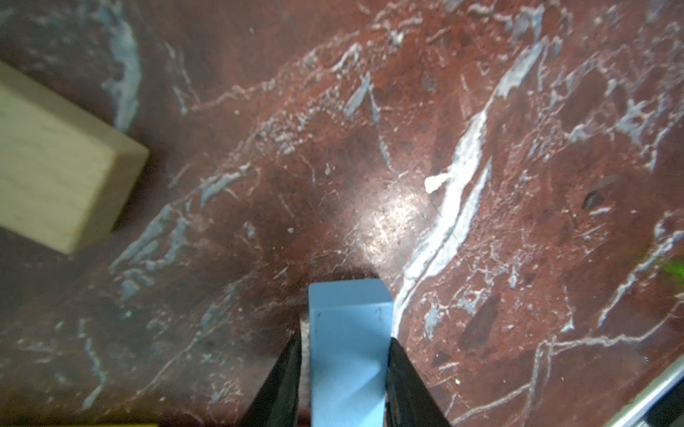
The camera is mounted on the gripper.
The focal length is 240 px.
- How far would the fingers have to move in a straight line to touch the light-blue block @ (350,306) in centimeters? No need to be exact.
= 3
